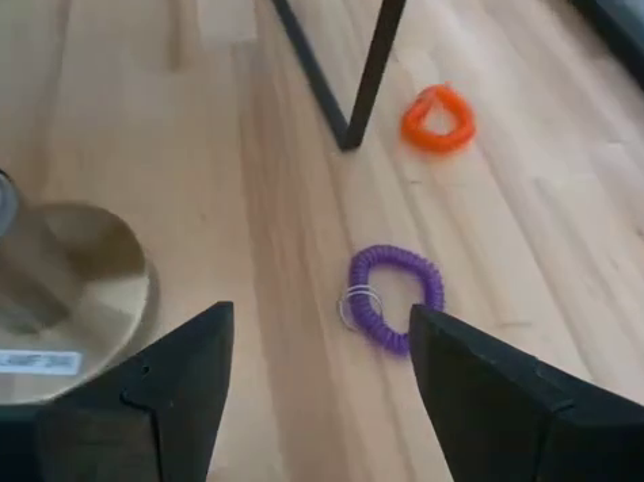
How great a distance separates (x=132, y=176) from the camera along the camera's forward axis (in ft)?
0.782

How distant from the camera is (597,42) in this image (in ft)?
1.124

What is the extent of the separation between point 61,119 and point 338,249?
7.33 inches

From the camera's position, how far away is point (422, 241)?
23.5 cm

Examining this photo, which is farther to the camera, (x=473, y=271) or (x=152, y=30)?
(x=152, y=30)

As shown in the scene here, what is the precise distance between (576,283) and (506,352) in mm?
178

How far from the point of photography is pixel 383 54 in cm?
21.7

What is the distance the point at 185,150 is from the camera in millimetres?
252

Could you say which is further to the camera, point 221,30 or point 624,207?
point 221,30

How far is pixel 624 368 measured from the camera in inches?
8.25

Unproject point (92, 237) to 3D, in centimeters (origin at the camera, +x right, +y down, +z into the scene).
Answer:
(-10.8, -0.2, 19.9)

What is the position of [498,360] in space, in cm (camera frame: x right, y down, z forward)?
(3.0, 2.0, 7.7)

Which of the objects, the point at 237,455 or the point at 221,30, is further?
the point at 221,30

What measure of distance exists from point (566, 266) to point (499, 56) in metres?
0.171

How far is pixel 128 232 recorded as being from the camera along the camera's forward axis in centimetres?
20.3

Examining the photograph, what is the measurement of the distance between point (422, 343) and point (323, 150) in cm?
18.0

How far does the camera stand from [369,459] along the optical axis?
0.581 ft

